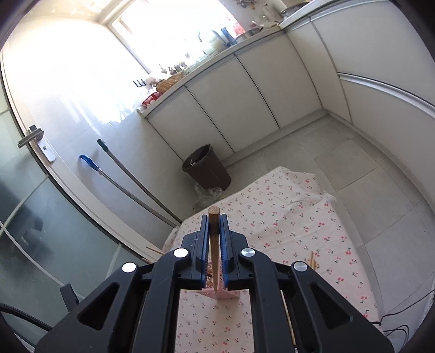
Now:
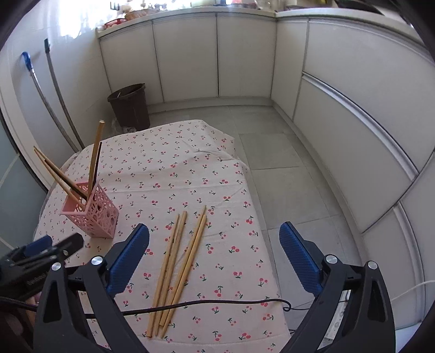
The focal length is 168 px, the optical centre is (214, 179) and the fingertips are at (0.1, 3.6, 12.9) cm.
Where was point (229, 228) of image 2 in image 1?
[334, 263]
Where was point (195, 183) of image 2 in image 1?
[298, 233]
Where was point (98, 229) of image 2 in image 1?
[225, 294]
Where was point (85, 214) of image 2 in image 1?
[215, 288]
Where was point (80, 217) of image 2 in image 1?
[210, 290]
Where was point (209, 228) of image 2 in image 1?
[319, 269]
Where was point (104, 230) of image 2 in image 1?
[231, 293]
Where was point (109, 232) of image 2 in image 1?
[236, 293]
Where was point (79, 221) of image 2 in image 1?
[208, 292]
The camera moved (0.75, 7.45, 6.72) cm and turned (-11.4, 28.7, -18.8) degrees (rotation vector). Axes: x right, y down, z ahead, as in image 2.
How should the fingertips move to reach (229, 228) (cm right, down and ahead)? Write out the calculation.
Match in image 1: (334, 263)
Lens distortion: too large to triangulate
Depth ≈ 29.5 cm
Right of the camera ≈ 2.7 cm
Down from the camera ≈ 8.8 cm
Offset = (right, down, depth) − fingertips = (2.7, 8.8, 29.5) − (0.1, 3.6, 12.9) = (2.6, 5.2, 16.6) cm
If I closed now, would that point be between the fingertips? no
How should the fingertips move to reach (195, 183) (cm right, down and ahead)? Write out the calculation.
Match in image 1: (298, 233)
Lens distortion: too large to triangulate
Depth ≈ 36.8 cm
Right of the camera = (x − centre x) × depth ÷ focal length = (195 − 214) × 36.8 ÷ 168 = -4.2 cm
Down from the camera = (y − centre y) × depth ÷ focal length = (183 − 179) × 36.8 ÷ 168 = 0.9 cm
Offset = (right, down, depth) − fingertips = (-4.2, 0.9, 36.8) − (0.1, 3.6, 12.9) = (-4.3, -2.7, 23.9) cm
If I closed now, would that point be between the fingertips? no
